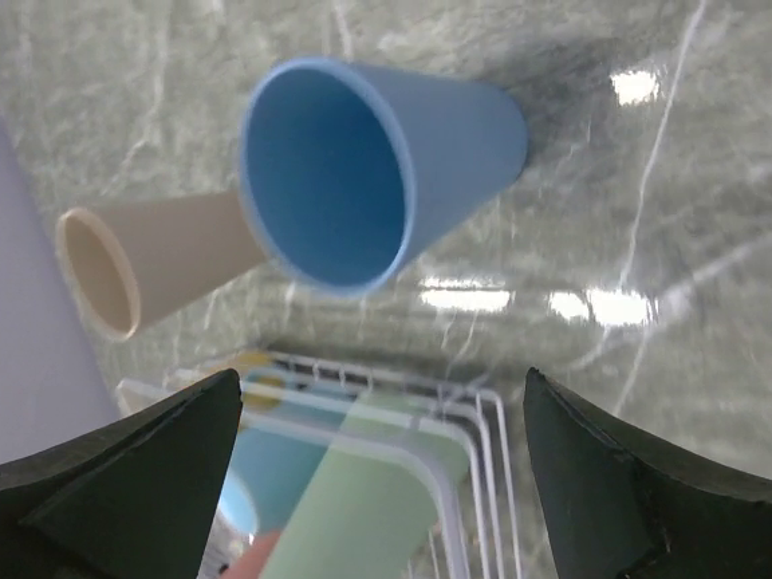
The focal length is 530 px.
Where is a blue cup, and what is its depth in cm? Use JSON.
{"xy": [367, 160], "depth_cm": 26.6}
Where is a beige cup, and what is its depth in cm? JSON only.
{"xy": [148, 258], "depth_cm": 32.1}
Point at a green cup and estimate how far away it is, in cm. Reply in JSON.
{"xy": [365, 515], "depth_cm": 28.0}
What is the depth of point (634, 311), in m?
0.272
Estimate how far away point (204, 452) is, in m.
0.121
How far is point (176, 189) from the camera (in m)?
0.470
